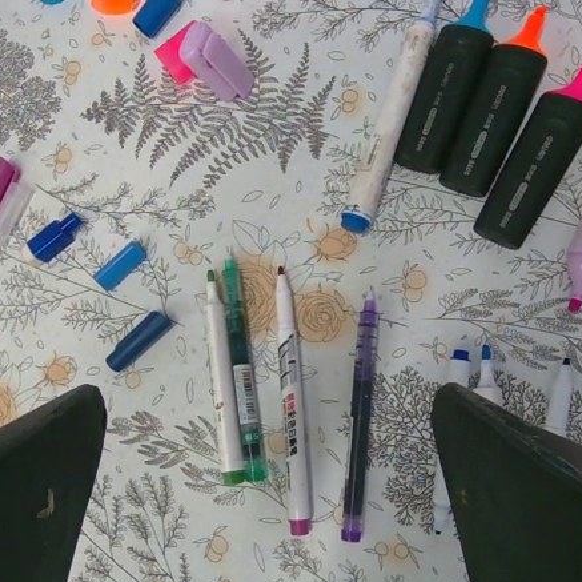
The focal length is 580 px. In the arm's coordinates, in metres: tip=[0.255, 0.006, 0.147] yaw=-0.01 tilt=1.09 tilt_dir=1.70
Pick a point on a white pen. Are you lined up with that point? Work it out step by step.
White pen: at (294, 413)
Going straight down, the gripper lands at: (344, 416)
Error right in the picture: about -0.023 m
Error up in the picture: about 0.002 m
Picture right, in the arm's axes = (cos(yaw), sin(yaw)) = (cos(-0.01), sin(-0.01)) = (1.000, -0.010)
Picture up, in the arm's axes = (-sin(yaw), cos(yaw)) = (0.010, 1.000)
Move = error right * picture right + error up * picture up = -0.023 * (1.000, -0.010) + 0.002 * (0.010, 1.000) = (-0.023, 0.002) m
Target = tip + move = (0.255, 0.006) + (-0.023, 0.002) = (0.232, 0.008) m
Distance to move = sqrt((-0.023)^2 + 0.002^2) = 0.023 m
Lined up (within 0.02 m)? 0.023 >= 0.02, so no
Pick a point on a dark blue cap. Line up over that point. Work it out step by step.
Dark blue cap: at (157, 322)
Going straight down, the gripper lands at: (344, 416)
Error right in the picture: about -0.098 m
Error up in the picture: about 0.051 m
Picture right, in the arm's axes = (cos(yaw), sin(yaw)) = (cos(-0.01), sin(-0.01)) = (1.000, -0.010)
Picture up, in the arm's axes = (-sin(yaw), cos(yaw)) = (0.010, 1.000)
Move = error right * picture right + error up * picture up = -0.098 * (1.000, -0.010) + 0.051 * (0.010, 1.000) = (-0.097, 0.052) m
Target = tip + move = (0.255, 0.006) + (-0.097, 0.052) = (0.158, 0.058) m
Distance to move = sqrt((-0.097)^2 + 0.052^2) = 0.110 m
Already lined up (within 0.02 m)? 0.110 >= 0.02, so no
